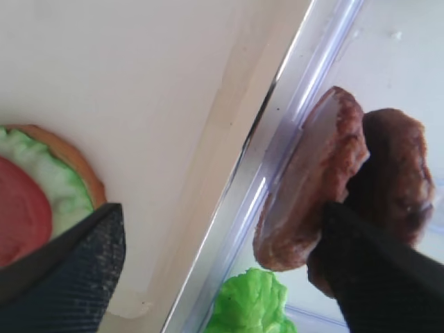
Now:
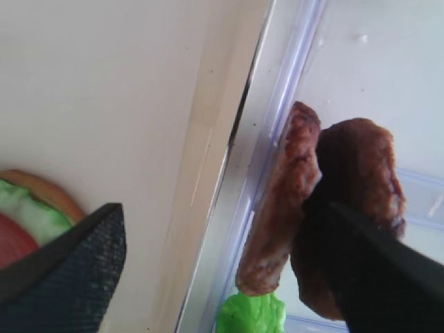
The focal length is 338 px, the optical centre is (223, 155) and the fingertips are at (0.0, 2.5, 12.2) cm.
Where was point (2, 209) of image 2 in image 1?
[19, 162]
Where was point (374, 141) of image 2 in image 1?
[406, 130]
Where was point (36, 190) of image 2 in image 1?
[54, 147]
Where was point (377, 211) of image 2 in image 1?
[408, 194]
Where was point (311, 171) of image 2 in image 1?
[361, 149]
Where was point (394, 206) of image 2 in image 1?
[424, 191]
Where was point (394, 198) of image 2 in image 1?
[425, 183]
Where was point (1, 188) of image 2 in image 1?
[20, 140]
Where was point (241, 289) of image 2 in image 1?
[267, 262]
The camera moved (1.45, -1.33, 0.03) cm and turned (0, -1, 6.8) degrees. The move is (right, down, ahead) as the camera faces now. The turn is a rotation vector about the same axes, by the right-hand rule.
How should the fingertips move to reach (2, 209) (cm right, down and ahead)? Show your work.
In image 1: (19, 162)
Lens distortion: small
Corrected for the turn = (19, 162) rotated by (0, 1, -6.8) degrees = (29, 185)
Parallax in x = 29 - 2 = 27 px
Pixels from centre = 29 - 223 = -194 px
Depth = (focal length · move right - pixels from centre · move ahead) / parallax = (338 · 1.45 - (-194) · 0.03) / 27 = (490.1 - (-5.82)) / 27 = 495.92 / 27 = 18.4 cm
Right of the camera = (x - centre x) · depth / focal length = (2 - 223) · 18.4 / 338 = -12.0 cm
Down from the camera = (y - centre y) · depth / focal length = (209 - 155) · 18.4 / 338 = 2.9 cm
From the fingertips = (right, down, depth) - fingertips = (-12.0, 2.9, 18.4) - (0.0, 2.5, 12.2) = (-12.0, 0.4, 6.2) cm
Is that point where the fingertips would close? no
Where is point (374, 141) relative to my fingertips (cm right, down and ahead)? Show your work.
In image 1: (406, 130)
Lens distortion: small
Corrected for the turn = (406, 130) rotated by (0, 1, -6.8) degrees = (409, 108)
Parallax in x = 409 - 374 = 35 px
Pixels from centre = 409 - 223 = 186 px
Depth = (focal length · move right - pixels from centre · move ahead) / parallax = (338 · 1.45 - 186 · 0.03) / 35 = (490.1 - 5.58) / 35 = 484.52 / 35 = 13.8 cm
Right of the camera = (x - centre x) · depth / focal length = (374 - 223) · 13.8 / 338 = 6.2 cm
Down from the camera = (y - centre y) · depth / focal length = (141 - 155) · 13.8 / 338 = -0.6 cm
From the fingertips = (right, down, depth) - fingertips = (6.2, -0.6, 13.8) - (0.0, 2.5, 12.2) = (6.2, -3.1, 1.6) cm
Is that point where the fingertips would close? no
